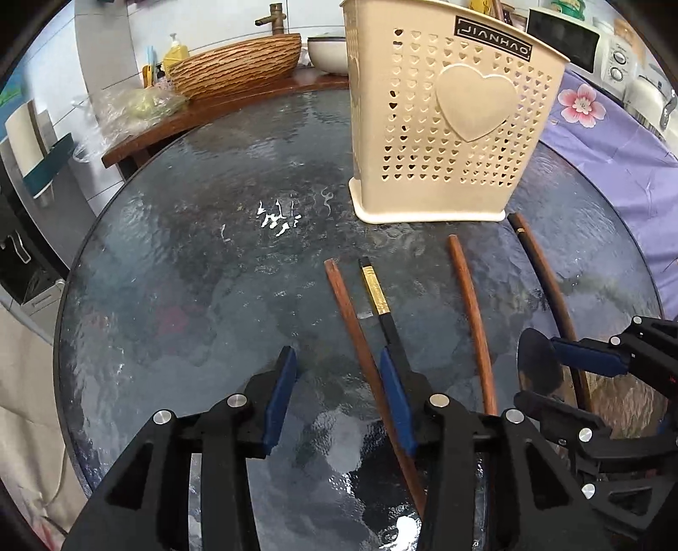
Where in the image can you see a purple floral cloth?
(601,140)

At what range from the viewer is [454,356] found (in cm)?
12.9

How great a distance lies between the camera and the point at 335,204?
0.201m

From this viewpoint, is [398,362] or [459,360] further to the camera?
[459,360]

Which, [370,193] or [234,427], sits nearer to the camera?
[234,427]

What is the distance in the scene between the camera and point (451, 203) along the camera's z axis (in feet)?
0.575

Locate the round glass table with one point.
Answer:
(190,263)

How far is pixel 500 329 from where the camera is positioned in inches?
5.37

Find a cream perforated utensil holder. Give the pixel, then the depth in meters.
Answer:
(448, 126), 0.122 meters

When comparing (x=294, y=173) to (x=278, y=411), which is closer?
(x=278, y=411)

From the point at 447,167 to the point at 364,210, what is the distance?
0.068 m

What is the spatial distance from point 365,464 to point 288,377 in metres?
0.056

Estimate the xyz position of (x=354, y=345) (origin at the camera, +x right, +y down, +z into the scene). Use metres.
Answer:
(0.009, 0.032, 0.135)

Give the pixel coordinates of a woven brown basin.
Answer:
(237, 63)

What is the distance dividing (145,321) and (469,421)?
192 mm

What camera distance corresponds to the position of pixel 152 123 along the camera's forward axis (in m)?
0.435

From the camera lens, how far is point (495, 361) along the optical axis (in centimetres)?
12.5

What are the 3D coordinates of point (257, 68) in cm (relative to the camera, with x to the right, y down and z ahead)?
(-19.3, -51.6, 43.5)

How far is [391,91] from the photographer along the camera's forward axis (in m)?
0.107

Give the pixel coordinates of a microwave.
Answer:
(563, 38)

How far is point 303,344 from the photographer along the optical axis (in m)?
0.136

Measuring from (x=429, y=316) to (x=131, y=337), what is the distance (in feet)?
0.651
